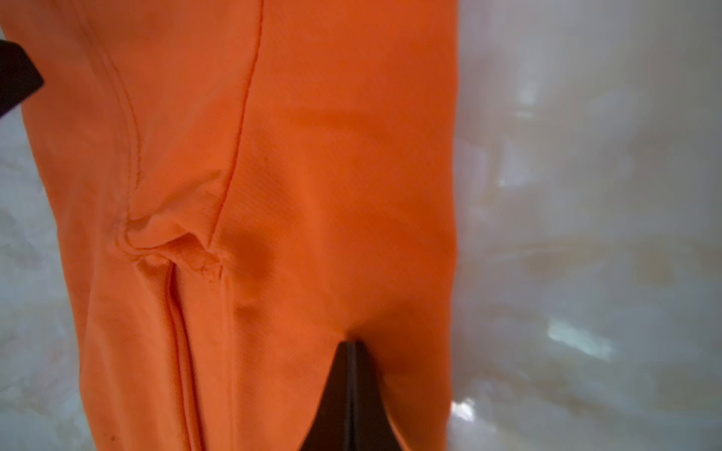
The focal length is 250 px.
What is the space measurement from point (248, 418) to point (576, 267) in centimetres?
14.2

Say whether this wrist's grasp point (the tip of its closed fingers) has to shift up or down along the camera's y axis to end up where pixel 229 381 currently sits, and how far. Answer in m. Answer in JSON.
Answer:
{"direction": "down", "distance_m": 0.020}

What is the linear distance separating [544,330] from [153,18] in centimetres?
19.6

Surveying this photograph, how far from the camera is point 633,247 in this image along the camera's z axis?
6.6 centimetres

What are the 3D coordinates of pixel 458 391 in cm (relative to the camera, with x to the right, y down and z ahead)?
(3.7, 5.6, 8.8)

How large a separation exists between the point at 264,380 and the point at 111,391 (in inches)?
5.29

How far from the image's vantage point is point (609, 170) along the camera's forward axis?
6.6 centimetres

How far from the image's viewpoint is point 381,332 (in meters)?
0.09

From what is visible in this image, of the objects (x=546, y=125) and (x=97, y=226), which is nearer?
(x=546, y=125)

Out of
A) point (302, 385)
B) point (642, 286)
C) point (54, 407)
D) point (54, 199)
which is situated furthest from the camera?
point (54, 407)

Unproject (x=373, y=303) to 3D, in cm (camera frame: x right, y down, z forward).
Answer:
(0.7, 2.7, 8.7)

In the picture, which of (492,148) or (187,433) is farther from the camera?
(187,433)

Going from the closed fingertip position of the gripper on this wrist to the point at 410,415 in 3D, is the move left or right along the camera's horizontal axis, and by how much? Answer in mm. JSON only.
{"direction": "right", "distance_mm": 19}

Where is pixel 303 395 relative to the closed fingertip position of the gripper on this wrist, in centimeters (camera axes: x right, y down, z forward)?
(-2.2, 1.8, 1.0)

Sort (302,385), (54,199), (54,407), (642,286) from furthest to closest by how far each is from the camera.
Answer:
(54,407) > (54,199) > (302,385) > (642,286)

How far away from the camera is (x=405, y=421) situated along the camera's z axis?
0.294 feet

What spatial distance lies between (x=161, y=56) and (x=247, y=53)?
2.41 inches

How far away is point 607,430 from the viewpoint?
0.07 meters

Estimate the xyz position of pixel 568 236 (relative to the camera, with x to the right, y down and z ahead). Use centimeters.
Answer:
(6.1, 0.5, 7.1)

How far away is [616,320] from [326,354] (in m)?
0.09

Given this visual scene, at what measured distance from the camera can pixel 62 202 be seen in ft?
0.54

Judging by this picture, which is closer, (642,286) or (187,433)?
(642,286)

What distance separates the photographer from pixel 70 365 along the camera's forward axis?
20.4 cm

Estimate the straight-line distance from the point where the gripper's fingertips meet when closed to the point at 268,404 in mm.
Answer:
51

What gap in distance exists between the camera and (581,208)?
0.227 feet

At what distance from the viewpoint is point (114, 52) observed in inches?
5.28

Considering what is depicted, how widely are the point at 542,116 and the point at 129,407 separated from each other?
0.829 feet
